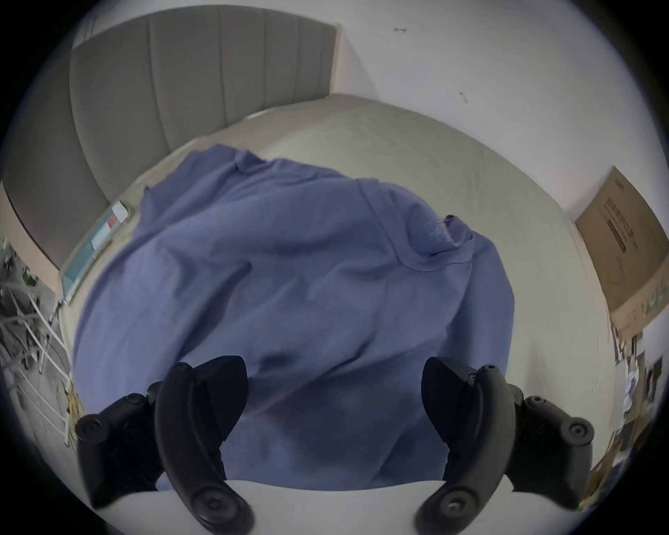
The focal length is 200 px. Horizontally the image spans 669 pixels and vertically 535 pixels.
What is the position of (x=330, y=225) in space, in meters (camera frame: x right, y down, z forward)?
(-0.003, -0.032, 0.147)

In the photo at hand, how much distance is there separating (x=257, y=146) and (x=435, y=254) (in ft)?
1.006

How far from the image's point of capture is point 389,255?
0.152 meters

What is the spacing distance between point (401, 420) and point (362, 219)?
145 mm

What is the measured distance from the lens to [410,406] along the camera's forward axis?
0.101 metres

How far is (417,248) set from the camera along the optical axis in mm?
156

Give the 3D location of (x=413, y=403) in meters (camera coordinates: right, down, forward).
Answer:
(0.050, 0.087, 0.102)

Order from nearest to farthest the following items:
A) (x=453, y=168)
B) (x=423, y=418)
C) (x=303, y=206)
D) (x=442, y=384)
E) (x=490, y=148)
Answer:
(x=442, y=384)
(x=423, y=418)
(x=303, y=206)
(x=453, y=168)
(x=490, y=148)

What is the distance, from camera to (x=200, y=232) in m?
0.141

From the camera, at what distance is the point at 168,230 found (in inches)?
5.81

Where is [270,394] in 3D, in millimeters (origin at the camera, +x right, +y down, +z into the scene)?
(-38, 73, 96)

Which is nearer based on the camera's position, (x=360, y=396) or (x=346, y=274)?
(x=360, y=396)

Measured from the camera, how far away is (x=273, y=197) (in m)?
0.145

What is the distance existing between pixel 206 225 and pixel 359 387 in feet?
0.551

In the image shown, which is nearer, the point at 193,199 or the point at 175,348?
the point at 175,348

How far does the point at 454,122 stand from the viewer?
610 mm

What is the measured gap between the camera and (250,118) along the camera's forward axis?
0.375 m

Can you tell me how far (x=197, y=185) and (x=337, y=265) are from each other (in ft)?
0.653

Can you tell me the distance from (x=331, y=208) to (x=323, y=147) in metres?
0.201

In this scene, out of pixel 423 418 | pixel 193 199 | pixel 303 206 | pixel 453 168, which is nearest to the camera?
pixel 423 418

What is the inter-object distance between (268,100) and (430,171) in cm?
49.1

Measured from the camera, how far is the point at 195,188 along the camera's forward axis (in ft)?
0.601

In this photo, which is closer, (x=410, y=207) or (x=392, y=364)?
(x=392, y=364)
